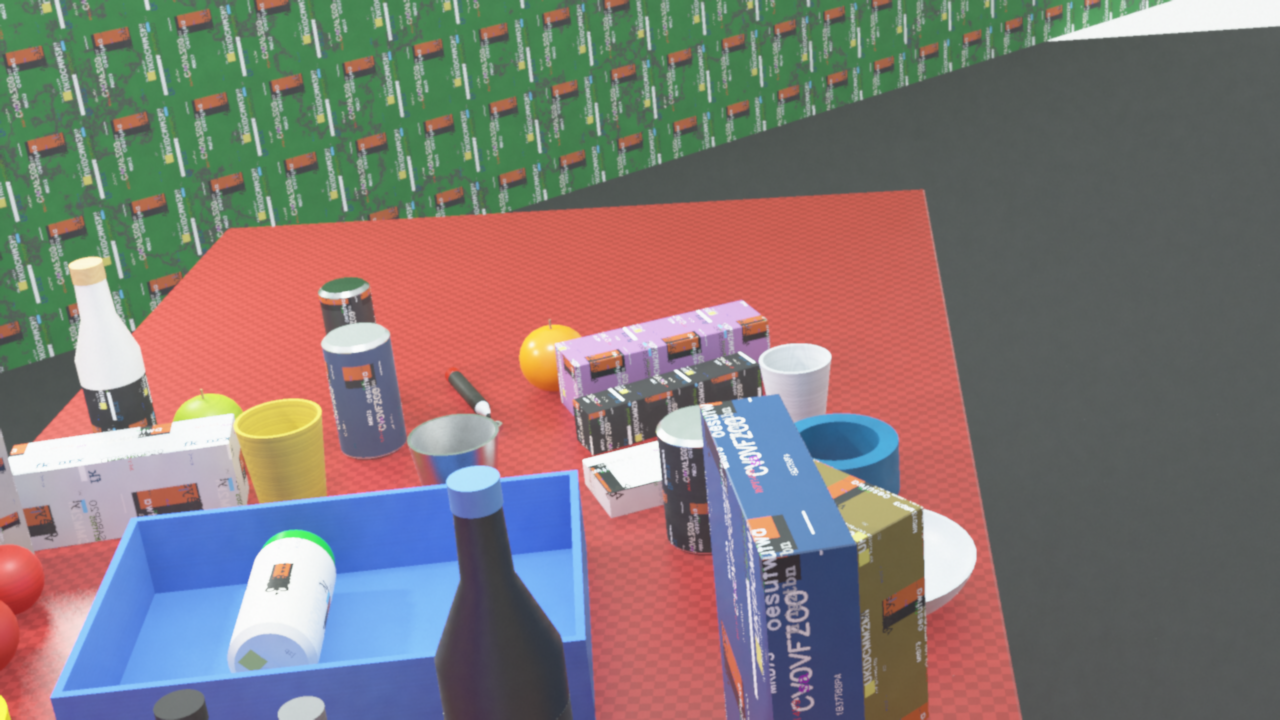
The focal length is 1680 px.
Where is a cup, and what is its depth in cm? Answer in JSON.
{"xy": [798, 378], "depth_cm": 156.4}
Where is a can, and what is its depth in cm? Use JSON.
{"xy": [364, 391], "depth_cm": 161.6}
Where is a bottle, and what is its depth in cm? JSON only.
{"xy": [495, 620], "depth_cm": 95.4}
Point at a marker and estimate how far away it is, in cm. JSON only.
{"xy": [468, 392], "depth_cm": 173.6}
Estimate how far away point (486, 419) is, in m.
1.506
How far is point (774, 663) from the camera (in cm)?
92.4
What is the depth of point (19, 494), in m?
1.518
